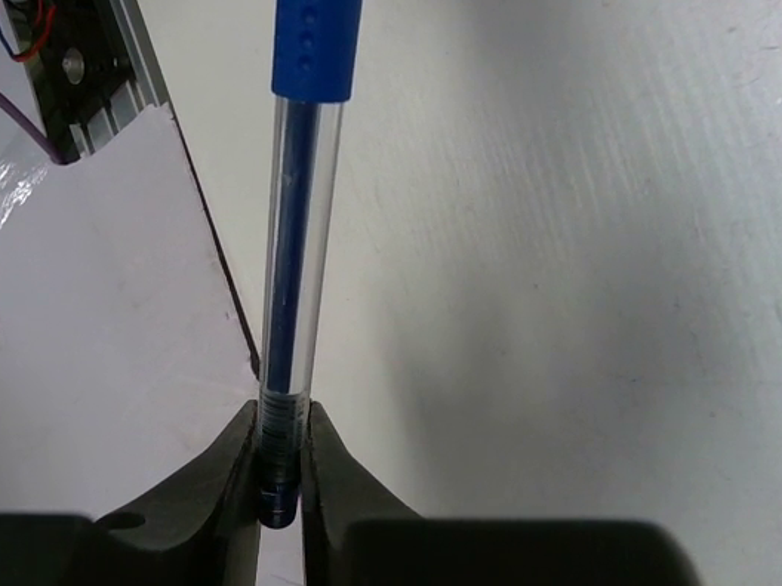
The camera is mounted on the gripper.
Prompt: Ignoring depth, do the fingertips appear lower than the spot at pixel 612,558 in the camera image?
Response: No.

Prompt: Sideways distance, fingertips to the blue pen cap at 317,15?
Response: Right 0.7 cm.

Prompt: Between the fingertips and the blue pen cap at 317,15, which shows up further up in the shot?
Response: The blue pen cap at 317,15.

